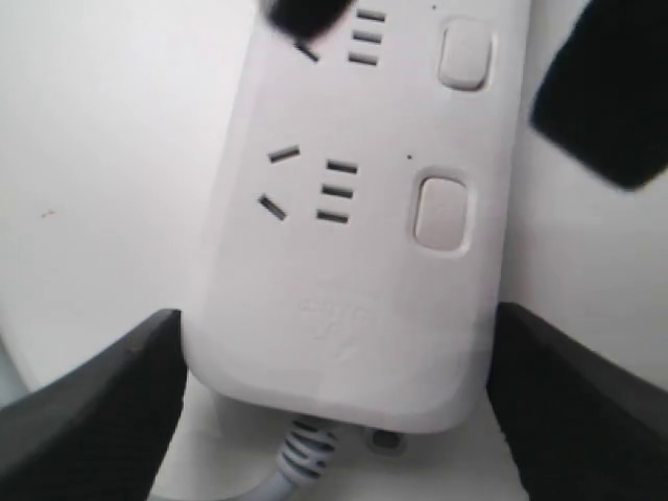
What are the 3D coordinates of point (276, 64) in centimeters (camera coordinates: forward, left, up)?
(12.0, 1.3, 3.8)

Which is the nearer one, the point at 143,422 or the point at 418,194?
the point at 143,422

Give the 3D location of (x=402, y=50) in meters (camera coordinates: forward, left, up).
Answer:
(0.121, -0.017, 0.042)

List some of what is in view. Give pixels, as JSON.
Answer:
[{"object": "grey cord", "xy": [303, 454]}]

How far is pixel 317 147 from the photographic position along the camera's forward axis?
114mm

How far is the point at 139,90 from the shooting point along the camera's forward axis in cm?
16.0

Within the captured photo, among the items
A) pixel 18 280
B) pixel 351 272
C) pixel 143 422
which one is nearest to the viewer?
pixel 143 422

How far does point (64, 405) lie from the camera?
2.99 inches

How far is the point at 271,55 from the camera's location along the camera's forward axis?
0.12 metres

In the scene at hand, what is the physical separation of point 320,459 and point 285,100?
8.1 centimetres

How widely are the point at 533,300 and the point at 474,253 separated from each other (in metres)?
0.05

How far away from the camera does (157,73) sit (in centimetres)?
16.1

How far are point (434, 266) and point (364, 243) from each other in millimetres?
16

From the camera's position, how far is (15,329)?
142mm

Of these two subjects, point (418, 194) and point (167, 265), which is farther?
point (167, 265)

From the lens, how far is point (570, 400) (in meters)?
0.08

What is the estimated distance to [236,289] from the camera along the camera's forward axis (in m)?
0.11

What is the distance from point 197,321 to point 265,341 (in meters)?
0.01
